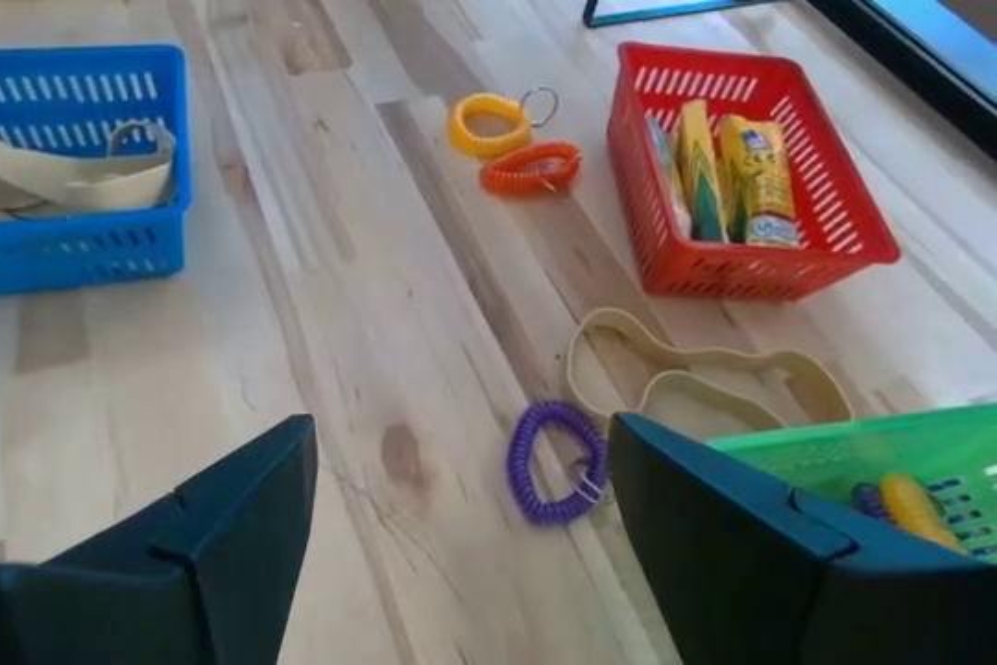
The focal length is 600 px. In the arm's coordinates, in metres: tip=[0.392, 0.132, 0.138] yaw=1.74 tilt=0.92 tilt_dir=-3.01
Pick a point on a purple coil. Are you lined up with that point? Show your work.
Purple coil: at (551, 514)
Where the gripper would land if lowered vertically: (429, 581)
Offset right in the picture ≈ 0.051 m
Offset up in the picture ≈ 0.026 m
Picture right, in the arm's axes = (cos(yaw), sin(yaw)) = (cos(1.74), sin(1.74)) = (-0.168, 0.986)
Picture up, in the arm's axes = (-sin(yaw), cos(yaw)) = (-0.986, -0.168)
Move = offset right · picture right + offset up · picture up = 0.051 · (-0.168, 0.986) + 0.026 · (-0.986, -0.168) = (-0.034, 0.046) m
Target = tip + move = (0.392, 0.132) + (-0.034, 0.046) = (0.358, 0.178) m
Distance to move = √((-0.034)² + 0.046²) = 0.057 m
Lined up (within 0.02 m)? 0.057 ≥ 0.02, so no
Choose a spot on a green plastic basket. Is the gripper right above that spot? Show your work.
Green plastic basket: at (936, 444)
Where the gripper would land if lowered vertically: (429, 581)
Offset right in the picture ≈ 0.202 m
Offset up in the picture ≈ 0.046 m
Picture right, in the arm's axes = (cos(yaw), sin(yaw)) = (cos(1.74), sin(1.74)) = (-0.168, 0.986)
Picture up, in the arm's axes = (-sin(yaw), cos(yaw)) = (-0.986, -0.168)
Move = offset right · picture right + offset up · picture up = 0.202 · (-0.168, 0.986) + 0.046 · (-0.986, -0.168) = (-0.079, 0.191) m
Target = tip + move = (0.392, 0.132) + (-0.079, 0.191) = (0.313, 0.323) m
Distance to move = √((-0.079)² + 0.191²) = 0.207 m
Lined up (within 0.02 m)? 0.207 ≥ 0.02, so no
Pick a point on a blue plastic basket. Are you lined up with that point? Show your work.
Blue plastic basket: at (50, 95)
Where the gripper would land if lowered vertically: (429, 581)
Offset right in the picture ≈ -0.191 m
Offset up in the picture ≈ 0.216 m
Picture right, in the arm's axes = (cos(yaw), sin(yaw)) = (cos(1.74), sin(1.74)) = (-0.168, 0.986)
Picture up, in the arm's axes = (-sin(yaw), cos(yaw)) = (-0.986, -0.168)
Move = offset right · picture right + offset up · picture up = -0.191 · (-0.168, 0.986) + 0.216 · (-0.986, -0.168) = (-0.181, -0.225) m
Target = tip + move = (0.392, 0.132) + (-0.181, -0.225) = (0.211, -0.093) m
Distance to move = √((-0.181)² + (-0.225)²) = 0.289 m
Lined up (within 0.02 m)? 0.289 ≥ 0.02, so no
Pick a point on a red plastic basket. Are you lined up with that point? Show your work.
Red plastic basket: at (752, 85)
Where the gripper would land if lowered vertically: (429, 581)
Offset right in the picture ≈ 0.200 m
Offset up in the picture ≈ 0.279 m
Picture right, in the arm's axes = (cos(yaw), sin(yaw)) = (cos(1.74), sin(1.74)) = (-0.168, 0.986)
Picture up, in the arm's axes = (-sin(yaw), cos(yaw)) = (-0.986, -0.168)
Move = offset right · picture right + offset up · picture up = 0.200 · (-0.168, 0.986) + 0.279 · (-0.986, -0.168) = (-0.309, 0.150) m
Target = tip + move = (0.392, 0.132) + (-0.309, 0.150) = (0.083, 0.282) m
Distance to move = √((-0.309)² + 0.150²) = 0.343 m
Lined up (within 0.02 m)? 0.343 ≥ 0.02, so no
